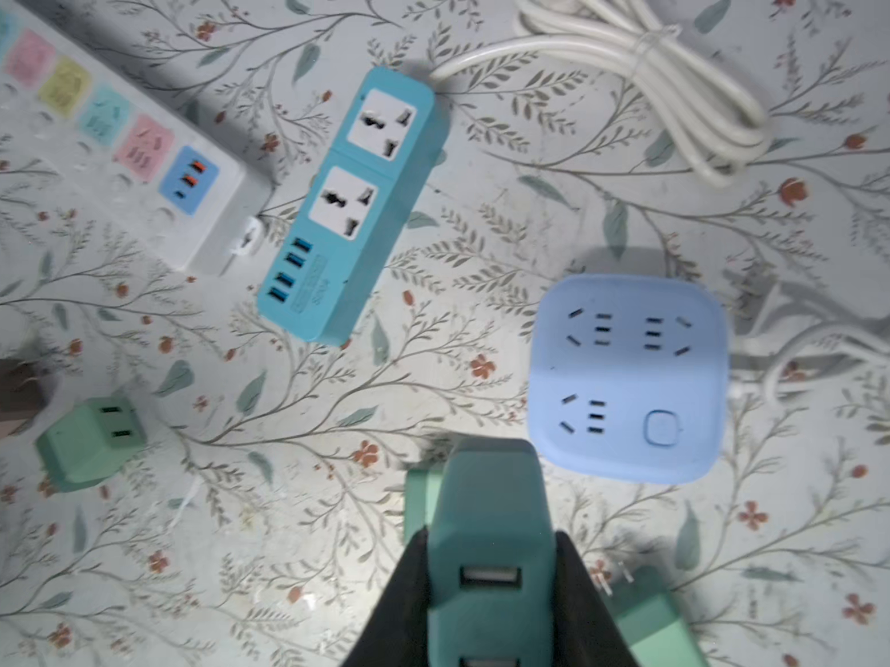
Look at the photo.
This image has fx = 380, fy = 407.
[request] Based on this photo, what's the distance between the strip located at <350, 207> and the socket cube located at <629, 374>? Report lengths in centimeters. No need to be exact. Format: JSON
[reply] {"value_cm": 18}
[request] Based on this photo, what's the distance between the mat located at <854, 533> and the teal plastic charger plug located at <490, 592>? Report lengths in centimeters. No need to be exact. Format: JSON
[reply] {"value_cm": 23}
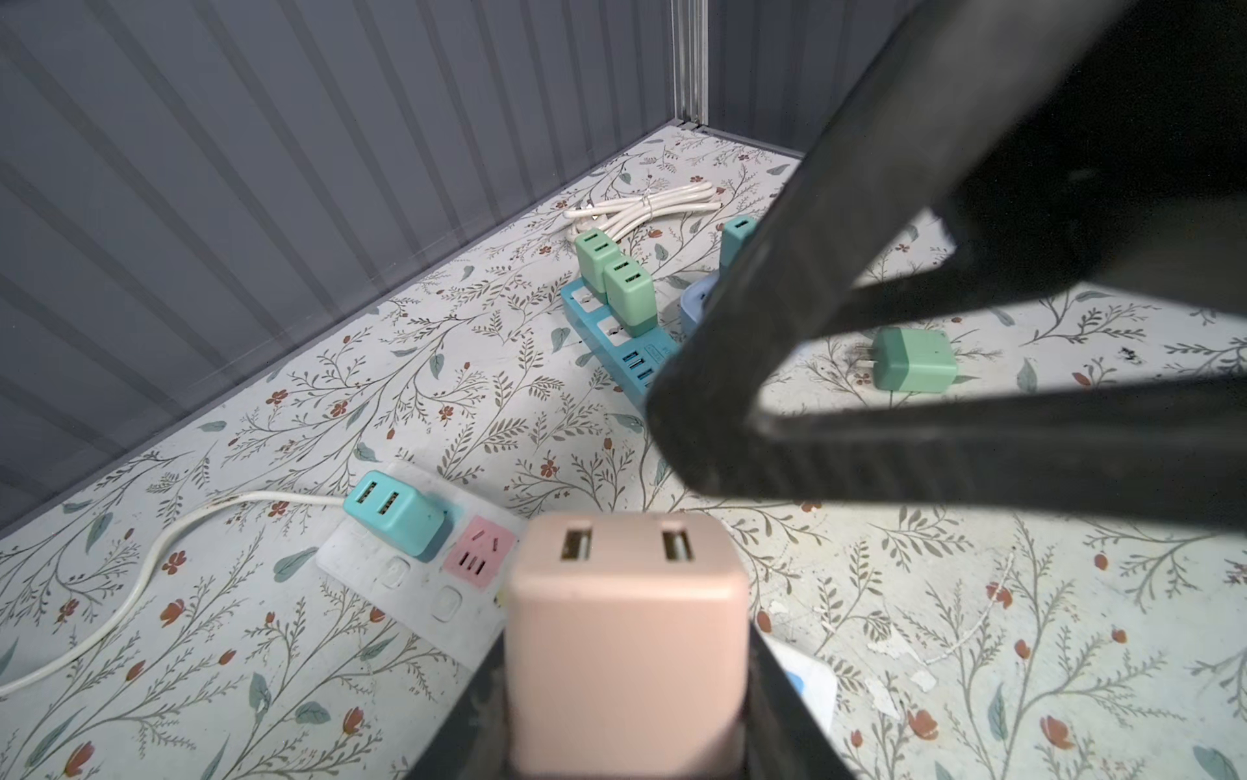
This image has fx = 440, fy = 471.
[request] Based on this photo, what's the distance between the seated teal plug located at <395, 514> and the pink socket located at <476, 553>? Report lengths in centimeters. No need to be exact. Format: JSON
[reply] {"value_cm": 5}
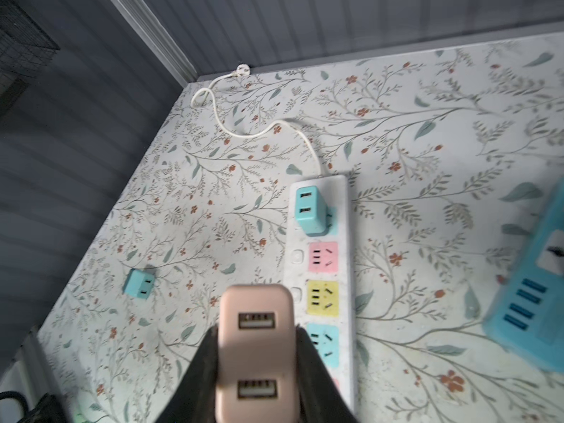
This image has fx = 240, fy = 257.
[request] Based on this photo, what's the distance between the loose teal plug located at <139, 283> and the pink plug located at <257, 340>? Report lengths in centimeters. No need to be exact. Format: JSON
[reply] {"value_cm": 41}
